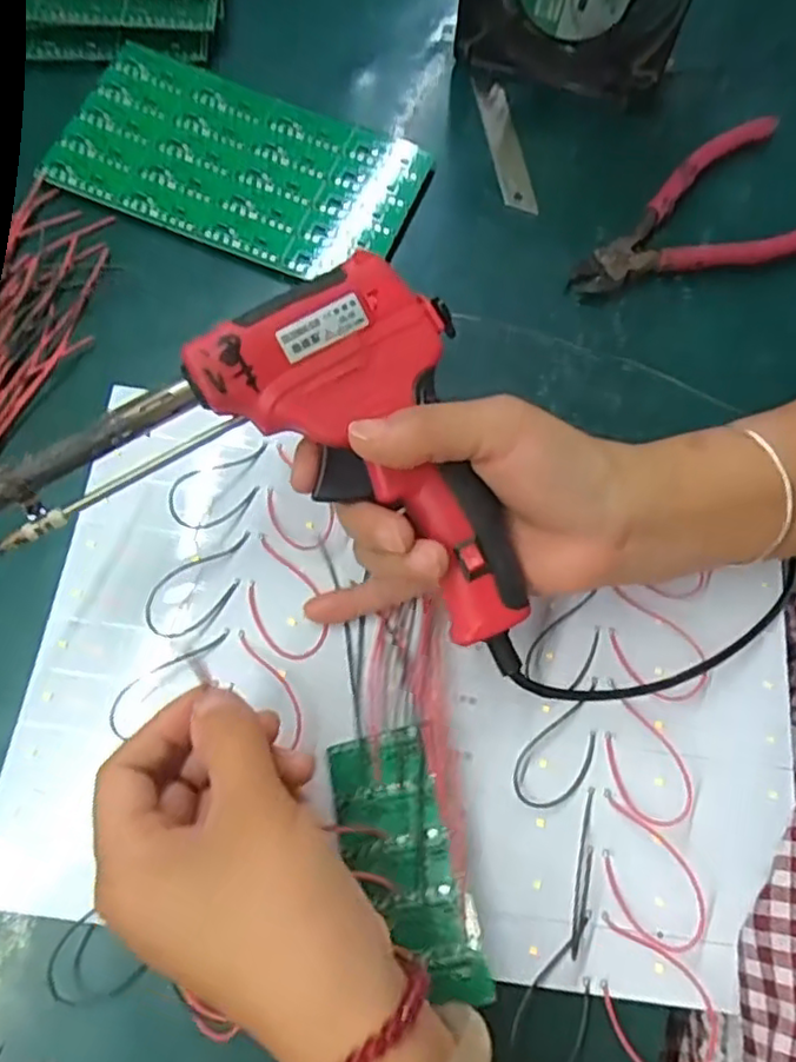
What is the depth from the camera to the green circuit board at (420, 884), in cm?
28.8
